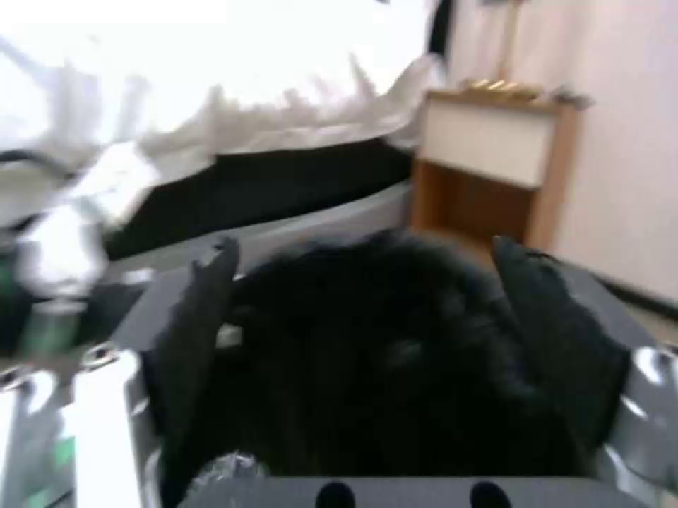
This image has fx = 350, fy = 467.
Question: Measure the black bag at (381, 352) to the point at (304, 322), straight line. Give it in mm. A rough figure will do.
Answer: approximately 60 mm

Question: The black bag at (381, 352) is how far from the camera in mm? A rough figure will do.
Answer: approximately 238 mm

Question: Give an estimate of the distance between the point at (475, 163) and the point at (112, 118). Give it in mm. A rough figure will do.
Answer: approximately 901 mm

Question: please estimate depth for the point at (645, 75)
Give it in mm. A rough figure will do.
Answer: approximately 979 mm

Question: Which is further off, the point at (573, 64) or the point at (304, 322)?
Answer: the point at (573, 64)

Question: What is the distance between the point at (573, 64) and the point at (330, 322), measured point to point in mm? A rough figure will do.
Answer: approximately 1217 mm

